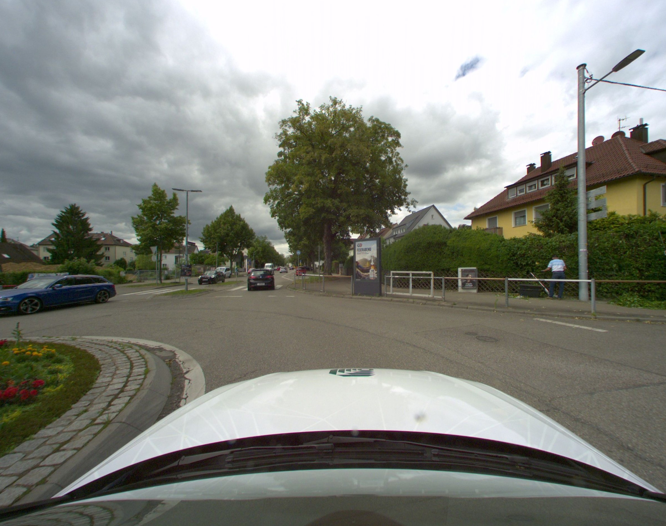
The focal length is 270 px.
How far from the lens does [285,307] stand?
33.4ft

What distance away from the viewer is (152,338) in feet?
21.3

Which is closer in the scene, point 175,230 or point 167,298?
point 167,298

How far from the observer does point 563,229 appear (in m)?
13.9

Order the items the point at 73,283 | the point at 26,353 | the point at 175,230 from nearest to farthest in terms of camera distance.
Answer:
the point at 26,353 → the point at 73,283 → the point at 175,230

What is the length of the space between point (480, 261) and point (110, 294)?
18150mm

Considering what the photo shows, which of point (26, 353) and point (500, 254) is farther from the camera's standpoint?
point (500, 254)

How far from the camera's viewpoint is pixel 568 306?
7980 mm

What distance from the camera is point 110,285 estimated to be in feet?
47.2

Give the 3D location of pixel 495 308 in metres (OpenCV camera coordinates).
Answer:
(5.02, 1.39, 8.08)

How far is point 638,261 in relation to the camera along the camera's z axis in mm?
8852

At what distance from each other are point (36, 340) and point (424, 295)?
10.5m

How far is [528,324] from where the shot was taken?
20.2 feet

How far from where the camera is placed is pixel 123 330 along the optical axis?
7484mm

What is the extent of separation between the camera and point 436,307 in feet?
28.9

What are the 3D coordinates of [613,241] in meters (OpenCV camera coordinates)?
(10.32, -0.78, 9.38)

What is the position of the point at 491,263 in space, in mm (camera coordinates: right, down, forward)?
(7123, 26, 11744)

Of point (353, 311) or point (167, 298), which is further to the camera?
point (167, 298)

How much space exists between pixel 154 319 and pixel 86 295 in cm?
728

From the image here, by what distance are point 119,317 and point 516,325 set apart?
11919 millimetres

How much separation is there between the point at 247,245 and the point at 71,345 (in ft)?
160

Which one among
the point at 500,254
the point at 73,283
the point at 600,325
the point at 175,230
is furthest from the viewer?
the point at 175,230

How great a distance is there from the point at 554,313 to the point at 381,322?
4896 mm
